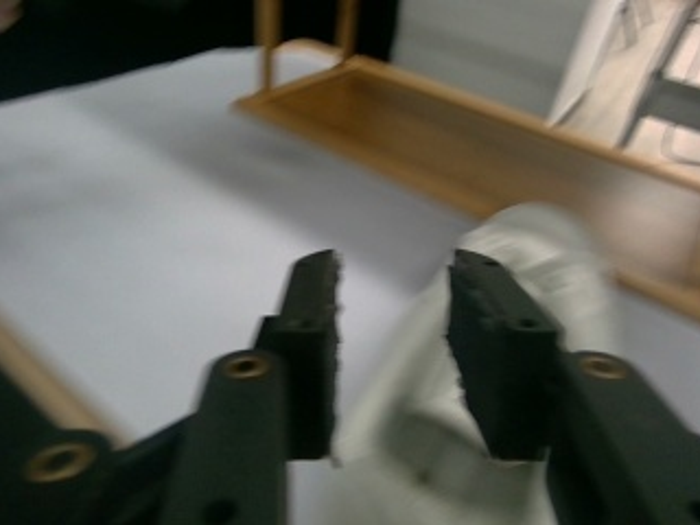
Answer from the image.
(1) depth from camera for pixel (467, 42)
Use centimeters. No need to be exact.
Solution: around 190 cm
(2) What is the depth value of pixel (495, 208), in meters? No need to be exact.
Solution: around 0.39 m
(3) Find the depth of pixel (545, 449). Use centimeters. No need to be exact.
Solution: around 8 cm
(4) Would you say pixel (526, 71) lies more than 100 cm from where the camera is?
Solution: yes
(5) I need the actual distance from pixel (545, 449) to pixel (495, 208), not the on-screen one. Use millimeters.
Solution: around 337 mm
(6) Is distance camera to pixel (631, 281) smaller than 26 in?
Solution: yes
